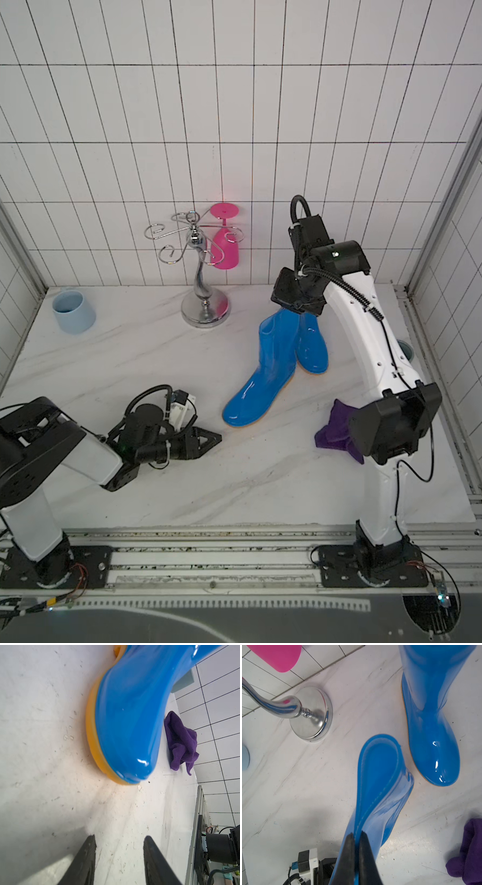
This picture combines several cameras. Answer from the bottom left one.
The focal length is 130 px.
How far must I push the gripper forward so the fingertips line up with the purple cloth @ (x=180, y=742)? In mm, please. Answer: 232 mm in the pointing direction.
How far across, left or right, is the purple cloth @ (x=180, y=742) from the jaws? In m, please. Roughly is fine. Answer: Something like 0.16 m right.
